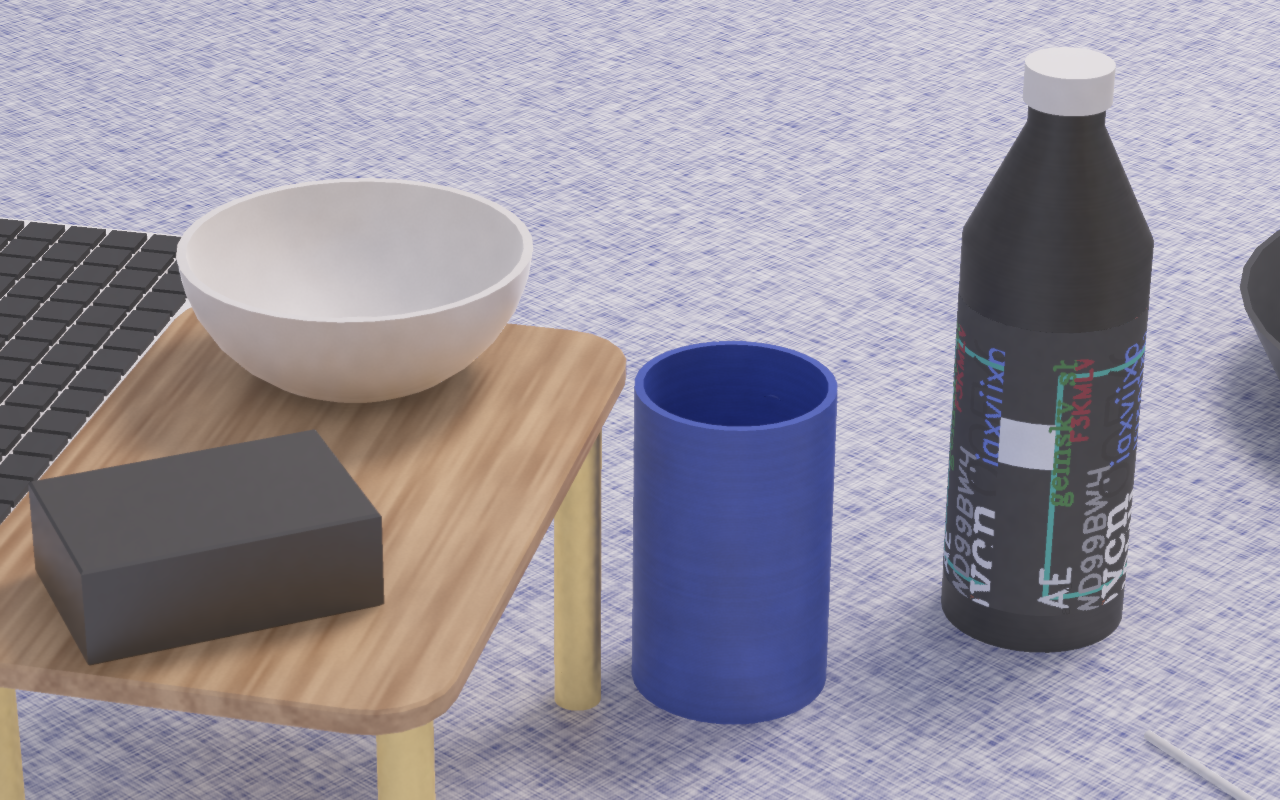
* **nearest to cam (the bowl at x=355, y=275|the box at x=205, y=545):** box
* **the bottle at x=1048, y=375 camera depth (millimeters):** 1109
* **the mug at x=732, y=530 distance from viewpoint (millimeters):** 1080
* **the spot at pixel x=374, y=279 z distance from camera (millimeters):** 1095
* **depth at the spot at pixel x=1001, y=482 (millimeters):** 1133
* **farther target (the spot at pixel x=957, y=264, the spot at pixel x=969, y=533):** spot at pixel x=957, y=264
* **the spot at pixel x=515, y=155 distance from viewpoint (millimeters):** 1564
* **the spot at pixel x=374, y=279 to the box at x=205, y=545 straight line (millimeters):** 214
